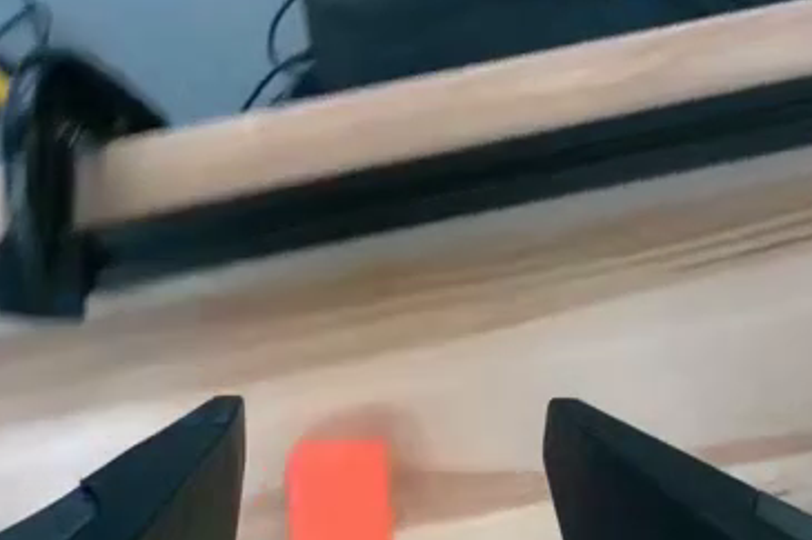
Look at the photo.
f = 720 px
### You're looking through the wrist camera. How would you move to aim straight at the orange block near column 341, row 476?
Pointing the fingers straight at the orange block near column 341, row 476 calls for a shift of 1.1 cm left and 6.3 cm down.

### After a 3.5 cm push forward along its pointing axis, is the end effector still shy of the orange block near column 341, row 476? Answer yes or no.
Yes.

